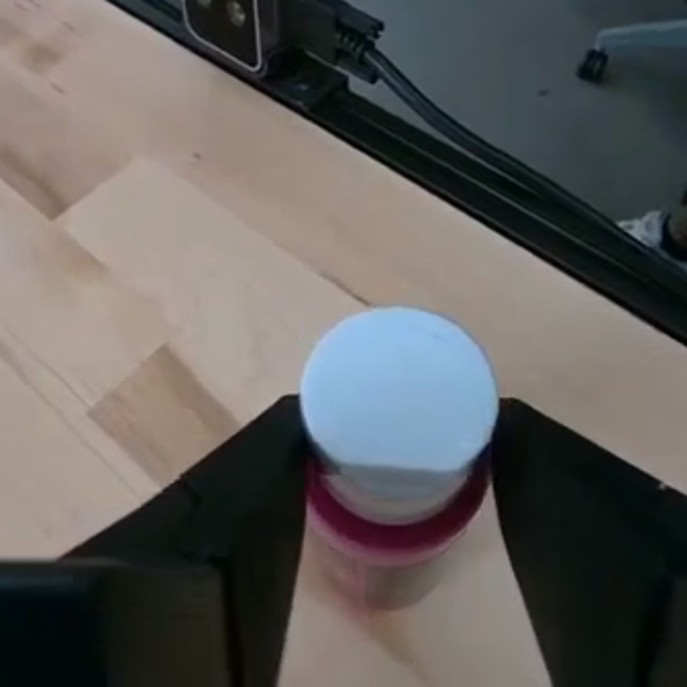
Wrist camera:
Q1. What side-to-side motion aligns the claw with the white cap in cm? Reply in plain English.
A1. Should be 0.2 centimetres left.

Q2. Estimate depth: the white cap. I need it in cm. Reply in plain English.
A2. 9.2 centimetres from the camera.

